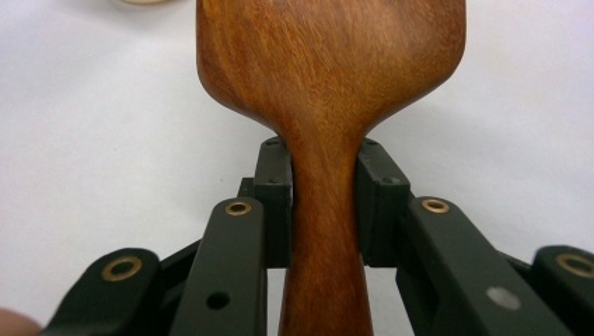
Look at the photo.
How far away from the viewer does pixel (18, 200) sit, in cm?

17.4 cm.

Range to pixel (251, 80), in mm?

95 mm.

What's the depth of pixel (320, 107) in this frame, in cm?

9.4 cm.

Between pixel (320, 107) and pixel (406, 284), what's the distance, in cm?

5.6 cm.

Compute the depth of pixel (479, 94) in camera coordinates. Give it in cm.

19.4 cm.

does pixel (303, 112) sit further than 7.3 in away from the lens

No.

